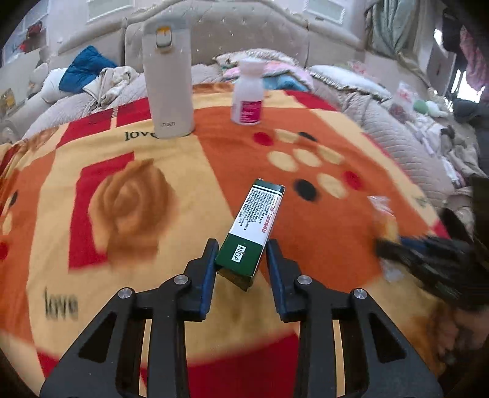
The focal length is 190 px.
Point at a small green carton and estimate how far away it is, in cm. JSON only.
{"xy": [240, 253], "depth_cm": 10.3}
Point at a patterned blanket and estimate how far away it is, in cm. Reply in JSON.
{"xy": [106, 206], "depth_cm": 16.3}
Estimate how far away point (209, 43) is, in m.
0.993
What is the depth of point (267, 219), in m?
0.119
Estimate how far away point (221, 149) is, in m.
0.235
